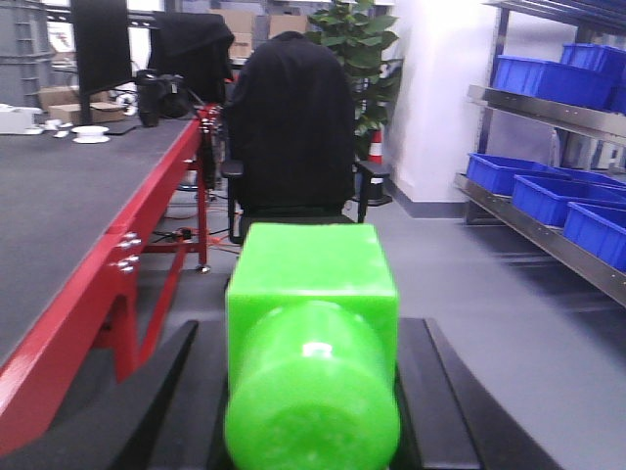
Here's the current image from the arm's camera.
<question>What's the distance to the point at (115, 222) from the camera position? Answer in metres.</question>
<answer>0.971 m</answer>
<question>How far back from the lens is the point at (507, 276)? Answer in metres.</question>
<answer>2.458 m</answer>
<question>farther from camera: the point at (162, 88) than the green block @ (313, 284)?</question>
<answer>yep</answer>
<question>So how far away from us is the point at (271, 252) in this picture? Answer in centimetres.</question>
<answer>10.2 cm</answer>
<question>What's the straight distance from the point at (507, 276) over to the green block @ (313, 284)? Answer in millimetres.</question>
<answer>2603 mm</answer>
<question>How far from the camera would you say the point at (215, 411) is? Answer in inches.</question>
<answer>3.4 in</answer>
